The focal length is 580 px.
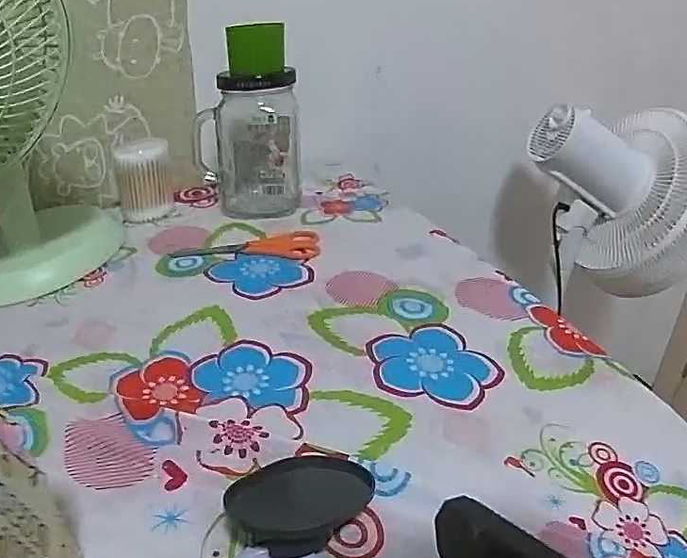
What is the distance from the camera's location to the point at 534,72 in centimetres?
79.1

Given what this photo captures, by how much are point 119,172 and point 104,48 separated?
14.2 cm

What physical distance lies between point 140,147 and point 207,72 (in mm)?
126

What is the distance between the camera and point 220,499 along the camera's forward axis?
0.26 metres

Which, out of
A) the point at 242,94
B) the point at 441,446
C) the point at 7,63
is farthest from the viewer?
the point at 242,94

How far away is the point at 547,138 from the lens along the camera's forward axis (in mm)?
707

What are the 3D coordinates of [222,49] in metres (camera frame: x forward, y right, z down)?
(0.601, -0.127, -0.262)

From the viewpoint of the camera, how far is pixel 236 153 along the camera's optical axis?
52.3 cm

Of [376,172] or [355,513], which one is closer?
[355,513]

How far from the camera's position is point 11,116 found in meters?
0.35

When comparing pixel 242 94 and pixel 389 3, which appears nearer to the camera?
pixel 242 94

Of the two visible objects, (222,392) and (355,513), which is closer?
(355,513)

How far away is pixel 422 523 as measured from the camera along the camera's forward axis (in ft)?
0.80

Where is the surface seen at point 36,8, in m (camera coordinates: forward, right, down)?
(0.320, -0.195, -0.197)

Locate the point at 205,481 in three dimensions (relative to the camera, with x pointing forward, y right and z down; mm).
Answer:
(265, -68, 97)

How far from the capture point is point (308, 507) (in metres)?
0.23

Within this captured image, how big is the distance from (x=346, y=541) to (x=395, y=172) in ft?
1.97

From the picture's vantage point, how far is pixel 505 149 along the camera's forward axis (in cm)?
83.4

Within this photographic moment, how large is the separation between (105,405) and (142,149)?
0.31m

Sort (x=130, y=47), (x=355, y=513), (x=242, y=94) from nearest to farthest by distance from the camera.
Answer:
(x=355, y=513) < (x=242, y=94) < (x=130, y=47)

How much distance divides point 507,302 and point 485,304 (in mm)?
20

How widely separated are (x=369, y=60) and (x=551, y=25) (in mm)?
300

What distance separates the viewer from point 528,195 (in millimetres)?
896
